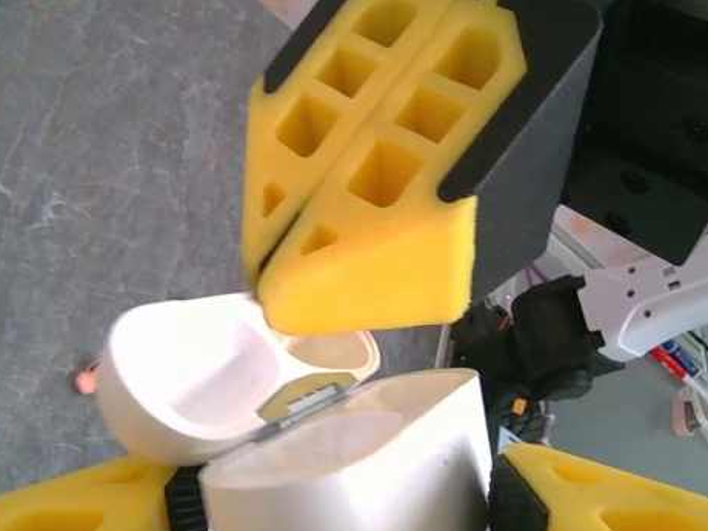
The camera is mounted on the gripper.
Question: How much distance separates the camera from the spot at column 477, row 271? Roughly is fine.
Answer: 11 centimeters

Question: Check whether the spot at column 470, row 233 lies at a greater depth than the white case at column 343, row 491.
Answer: yes

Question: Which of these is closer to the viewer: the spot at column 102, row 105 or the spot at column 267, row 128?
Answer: the spot at column 267, row 128

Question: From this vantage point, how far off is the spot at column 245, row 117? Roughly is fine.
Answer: 54 centimeters

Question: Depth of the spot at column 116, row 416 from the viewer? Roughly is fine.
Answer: 7 centimeters

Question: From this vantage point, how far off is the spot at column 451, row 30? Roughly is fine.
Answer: 10 centimeters

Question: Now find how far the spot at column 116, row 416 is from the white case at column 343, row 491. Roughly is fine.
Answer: 3 centimeters

